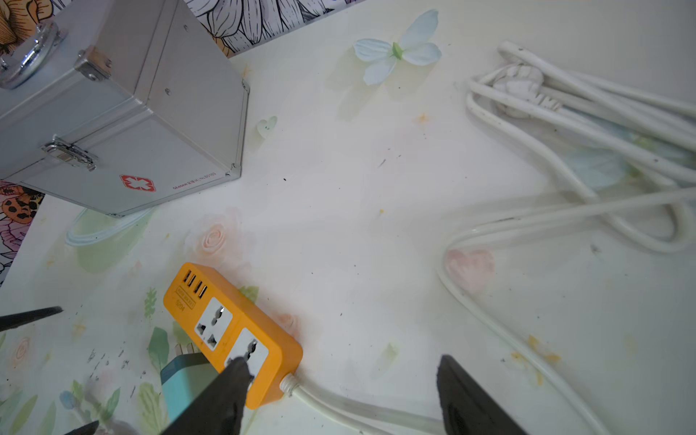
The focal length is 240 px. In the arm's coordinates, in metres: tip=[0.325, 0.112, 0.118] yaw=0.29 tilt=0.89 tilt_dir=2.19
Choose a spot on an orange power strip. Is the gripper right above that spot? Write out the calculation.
Orange power strip: pixel (228, 327)
Where the gripper would land: (395, 346)
Offset right in the image: about -0.143 m
Offset up in the image: about 0.013 m
Image right, in the arm's axes = (cos(yaw), sin(yaw)) = (cos(0.29), sin(0.29)) = (0.958, 0.286)
Image up, in the arm's axes = (-sin(yaw), cos(yaw)) = (-0.286, 0.958)
Move = offset right * image right + offset up * image up = -0.143 * (0.958, 0.286) + 0.013 * (-0.286, 0.958) = (-0.141, -0.028) m
Target = tip + move = (0.325, 0.112) + (-0.141, -0.028) = (0.184, 0.084) m
Distance to move = sqrt((-0.141)^2 + (-0.028)^2) = 0.144 m
Lined up (within 0.02 m)? 0.144 >= 0.02, so no
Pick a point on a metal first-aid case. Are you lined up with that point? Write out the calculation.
Metal first-aid case: pixel (124, 95)
Where the gripper would land: (395, 346)
Offset right in the image: about -0.200 m
Offset up in the image: about 0.189 m
Image right, in the arm's axes = (cos(yaw), sin(yaw)) = (cos(0.29), sin(0.29)) = (0.958, 0.286)
Image up, in the arm's axes = (-sin(yaw), cos(yaw)) = (-0.286, 0.958)
Move = offset right * image right + offset up * image up = -0.200 * (0.958, 0.286) + 0.189 * (-0.286, 0.958) = (-0.246, 0.124) m
Target = tip + move = (0.325, 0.112) + (-0.246, 0.124) = (0.079, 0.236) m
Distance to move = sqrt((-0.246)^2 + 0.124^2) = 0.275 m
Lined up (within 0.02 m)? 0.275 >= 0.02, so no
